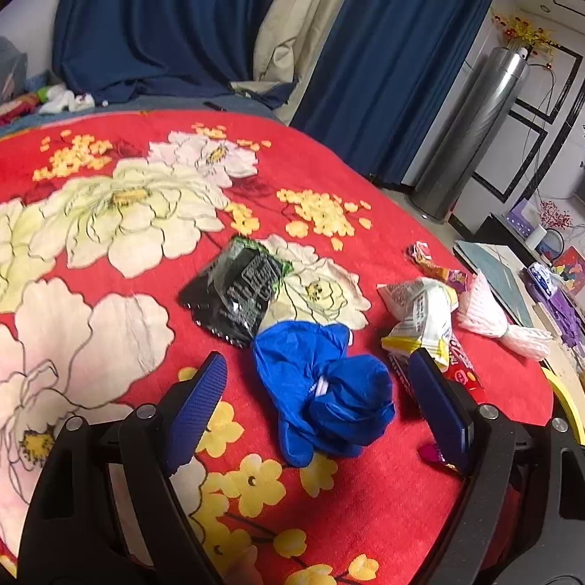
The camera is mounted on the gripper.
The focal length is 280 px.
Find a crumpled blue glove. Give the pixel, then the depth in centimeters. column 324, row 387, 12.5 centimetres
Find the red floral blanket and give the pixel. column 90, row 189
